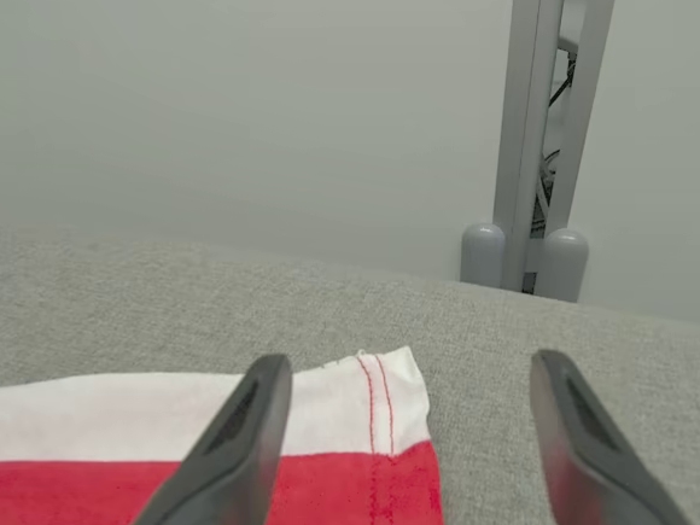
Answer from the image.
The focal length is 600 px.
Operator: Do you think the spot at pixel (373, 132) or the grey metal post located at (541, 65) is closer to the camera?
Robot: The grey metal post located at (541, 65) is the nearer one.
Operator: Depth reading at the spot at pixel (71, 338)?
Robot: 23.5 cm, roughly.
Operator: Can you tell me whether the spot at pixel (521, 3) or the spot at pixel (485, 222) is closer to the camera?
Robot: The spot at pixel (521, 3) is nearer the lens.
